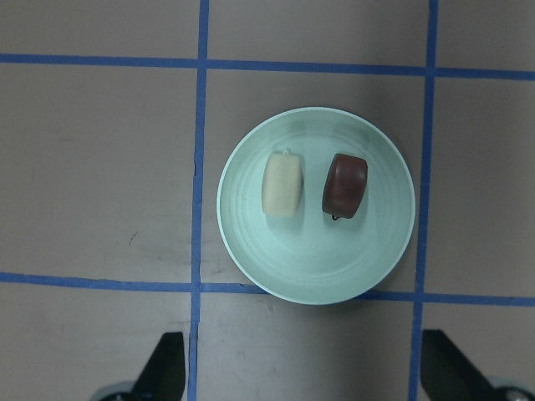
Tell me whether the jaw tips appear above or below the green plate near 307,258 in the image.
Below
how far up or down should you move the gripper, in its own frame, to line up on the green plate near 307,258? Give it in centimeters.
Down 3.1 cm
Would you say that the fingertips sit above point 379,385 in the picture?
Yes
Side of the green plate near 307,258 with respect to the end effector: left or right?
Right
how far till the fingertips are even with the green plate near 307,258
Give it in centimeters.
25.5 cm
